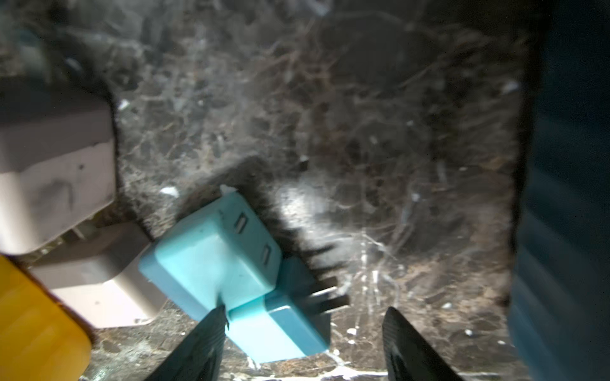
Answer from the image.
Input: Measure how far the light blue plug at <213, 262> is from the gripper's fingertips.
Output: 4.5cm
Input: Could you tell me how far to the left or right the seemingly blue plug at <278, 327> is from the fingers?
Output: 1.1cm left
